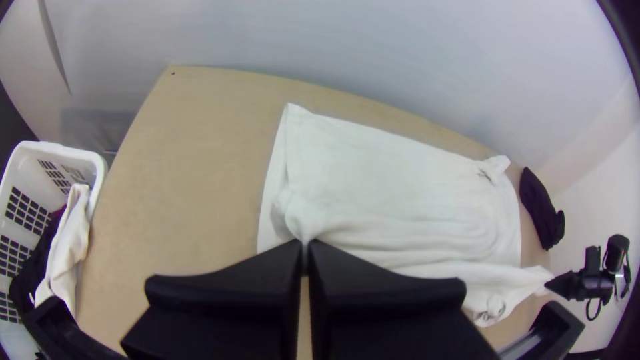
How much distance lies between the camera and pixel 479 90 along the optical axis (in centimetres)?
39.7

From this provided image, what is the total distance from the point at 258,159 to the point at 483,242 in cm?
45.3

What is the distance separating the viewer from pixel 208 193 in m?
0.277

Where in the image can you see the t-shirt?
(387,173)

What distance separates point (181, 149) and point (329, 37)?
30.3 cm

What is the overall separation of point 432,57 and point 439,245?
35.2 cm

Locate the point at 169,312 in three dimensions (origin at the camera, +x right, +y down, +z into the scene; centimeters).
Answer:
(-2.9, 2.8, 3.8)

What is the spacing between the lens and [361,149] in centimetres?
36.9

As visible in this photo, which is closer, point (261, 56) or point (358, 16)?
point (358, 16)

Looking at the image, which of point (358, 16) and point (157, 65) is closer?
point (358, 16)

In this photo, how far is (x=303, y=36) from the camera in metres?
0.337

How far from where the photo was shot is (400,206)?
337 mm

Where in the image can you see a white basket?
[93,161]

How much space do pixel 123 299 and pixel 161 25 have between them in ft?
1.414

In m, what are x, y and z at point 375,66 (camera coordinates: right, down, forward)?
(0.138, -0.228, 0.388)

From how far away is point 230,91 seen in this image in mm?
362

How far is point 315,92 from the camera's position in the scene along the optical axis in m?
0.406

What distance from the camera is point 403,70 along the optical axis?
0.391 m
